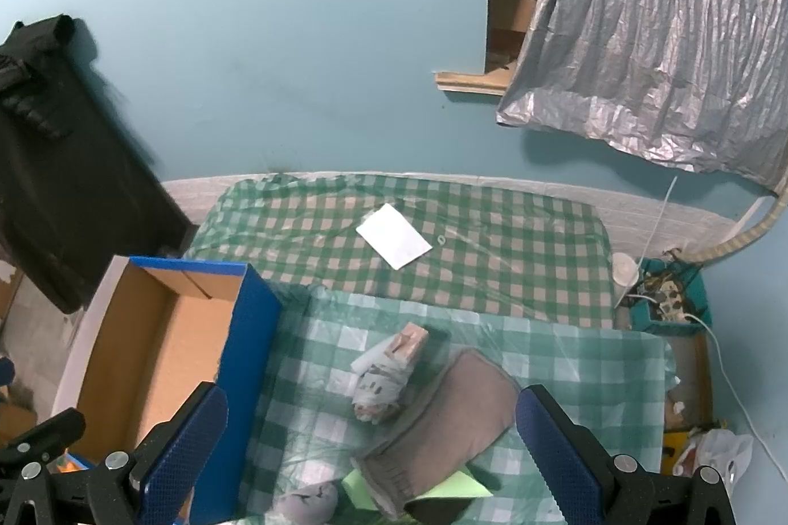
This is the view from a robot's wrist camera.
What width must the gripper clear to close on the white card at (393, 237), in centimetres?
12.0 centimetres.

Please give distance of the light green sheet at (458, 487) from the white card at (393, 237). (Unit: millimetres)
672 millimetres.

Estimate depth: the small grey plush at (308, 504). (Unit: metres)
0.311 metres.

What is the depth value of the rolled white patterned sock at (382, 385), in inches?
14.0 inches.

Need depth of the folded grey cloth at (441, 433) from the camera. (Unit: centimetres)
32.8 centimetres.

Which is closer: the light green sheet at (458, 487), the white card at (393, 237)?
The light green sheet.

